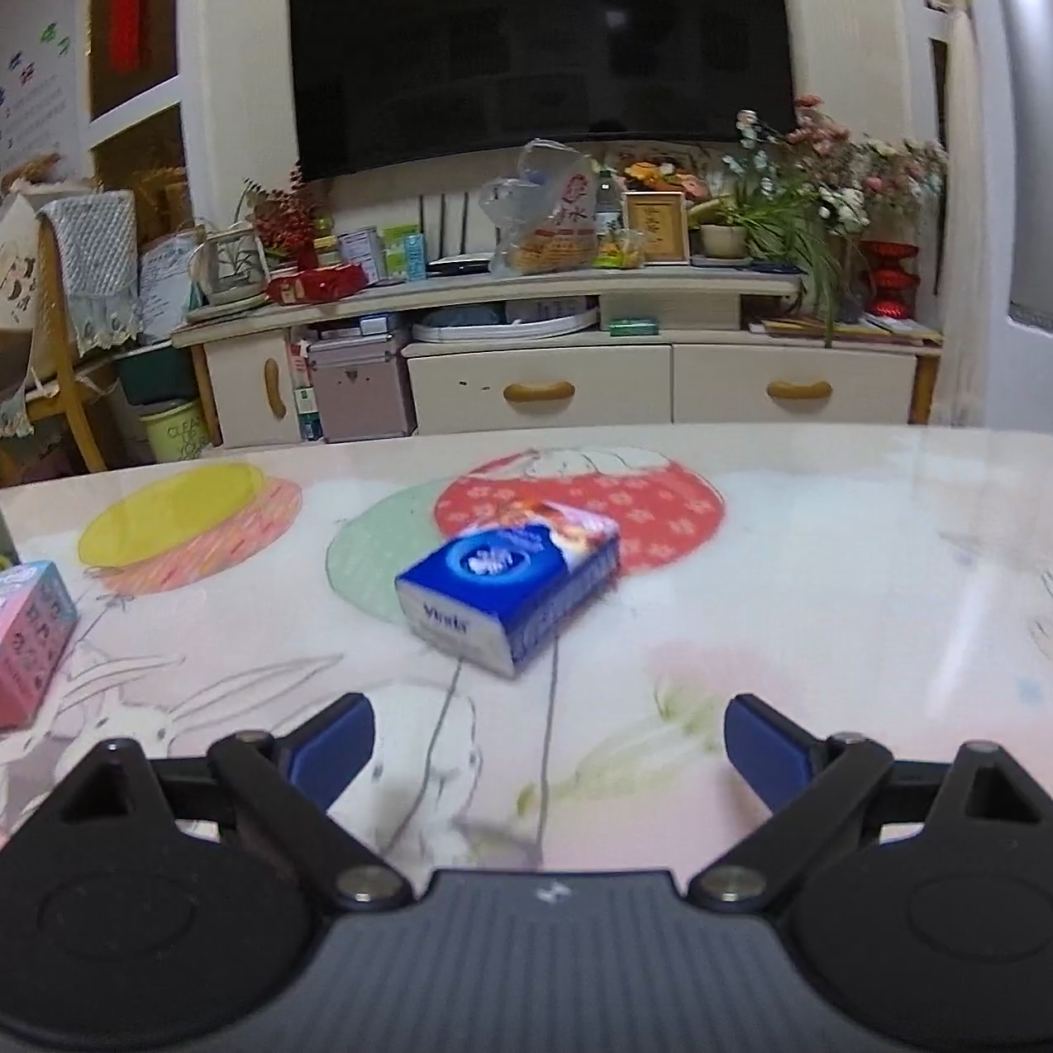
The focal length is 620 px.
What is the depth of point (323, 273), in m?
0.997
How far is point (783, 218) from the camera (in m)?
0.998
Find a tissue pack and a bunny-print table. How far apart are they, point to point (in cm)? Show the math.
Tissue pack: at (510, 587), depth ≈ 18.3 cm
Bunny-print table: at (844, 558), depth ≈ 22.0 cm
Difference across the image ≈ 12.5 cm
Depth difference = 22.0 - 18.3 = 3.7 cm
Straight-line distance = √(difference across the image² + depth difference²) = √(12.5² + 3.7²) = 13.0 cm
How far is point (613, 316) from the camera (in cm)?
106.8
